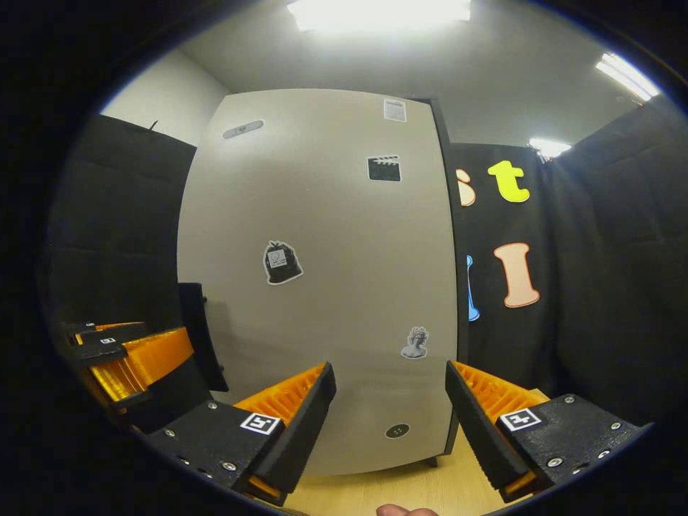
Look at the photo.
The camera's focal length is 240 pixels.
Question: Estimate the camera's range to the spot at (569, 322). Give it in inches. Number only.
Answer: 21.1

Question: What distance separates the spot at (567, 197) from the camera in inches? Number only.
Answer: 24.4

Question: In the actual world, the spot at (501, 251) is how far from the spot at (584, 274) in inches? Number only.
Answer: 15.7

